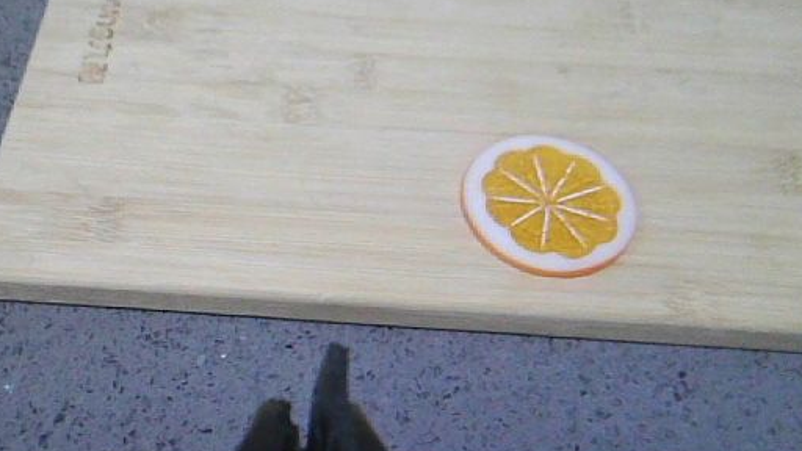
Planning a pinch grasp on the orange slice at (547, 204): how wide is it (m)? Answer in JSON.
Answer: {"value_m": 0.058}
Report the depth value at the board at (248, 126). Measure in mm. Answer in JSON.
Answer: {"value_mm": 282}
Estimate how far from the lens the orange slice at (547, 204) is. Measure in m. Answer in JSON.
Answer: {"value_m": 0.261}
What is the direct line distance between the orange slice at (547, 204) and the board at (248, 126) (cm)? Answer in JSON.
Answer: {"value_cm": 11.0}
